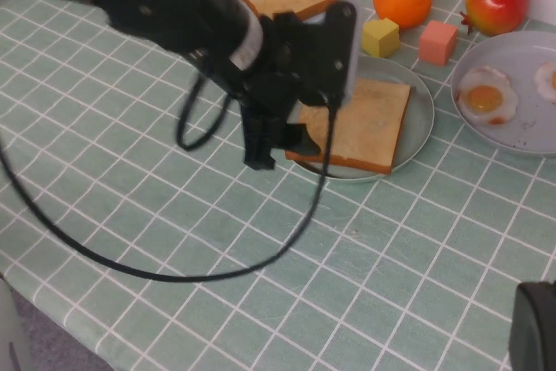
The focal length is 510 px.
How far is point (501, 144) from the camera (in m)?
0.546
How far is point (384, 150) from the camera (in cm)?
53.8
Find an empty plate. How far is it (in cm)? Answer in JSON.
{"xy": [419, 121], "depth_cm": 59.4}
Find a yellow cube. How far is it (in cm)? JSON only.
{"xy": [380, 36], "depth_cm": 62.8}
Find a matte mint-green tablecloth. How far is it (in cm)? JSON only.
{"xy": [424, 267], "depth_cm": 50.3}
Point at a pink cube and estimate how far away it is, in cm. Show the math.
Pixel: (438, 41)
Edges: (419, 37), (455, 48)
Size in the image = √((455 − 419)² + (48 − 37)²) = 38 px
Real size ≈ 4.8 cm
Distance = focal length × real size ÷ size in the image = 510 × 4.8 ÷ 38 = 64.4 cm
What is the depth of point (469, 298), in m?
0.482
